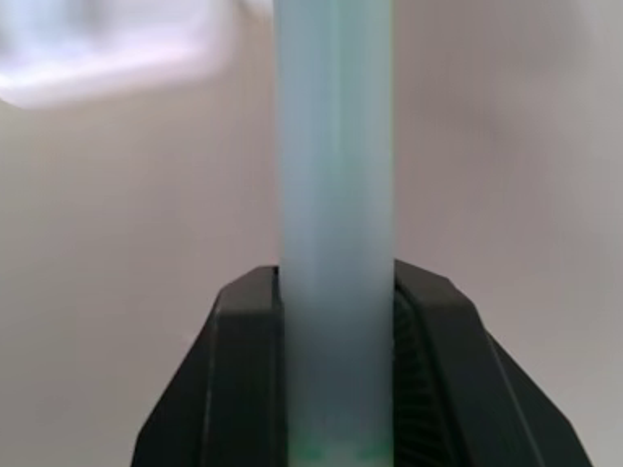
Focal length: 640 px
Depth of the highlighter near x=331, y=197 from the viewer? 0.081 m.
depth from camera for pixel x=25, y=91 0.202 m.
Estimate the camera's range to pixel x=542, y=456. 0.062 m.
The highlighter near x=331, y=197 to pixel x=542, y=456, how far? 0.038 m.
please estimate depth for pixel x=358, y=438 0.080 m.
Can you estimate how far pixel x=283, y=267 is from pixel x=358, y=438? 0.023 m.
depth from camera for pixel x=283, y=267 0.084 m.
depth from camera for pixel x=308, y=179 0.082 m.
